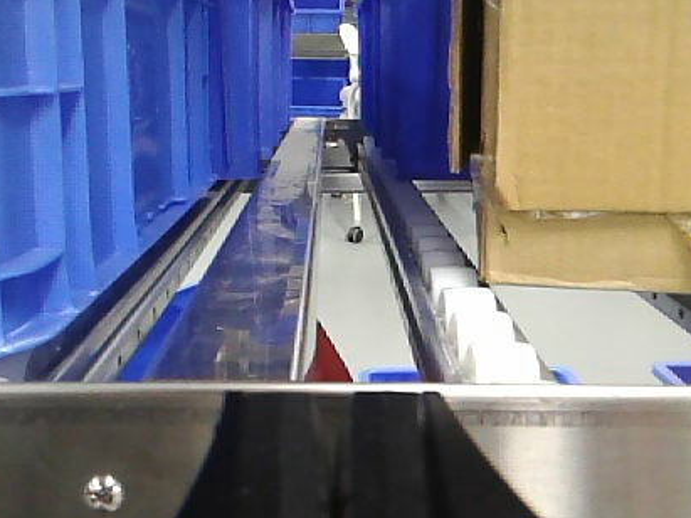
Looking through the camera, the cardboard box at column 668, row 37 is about 0.326 metres away.
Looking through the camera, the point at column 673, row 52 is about 0.328 metres away.
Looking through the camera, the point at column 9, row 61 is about 0.252 metres away.
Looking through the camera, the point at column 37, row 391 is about 0.181 metres away.
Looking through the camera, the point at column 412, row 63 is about 0.679 metres away.
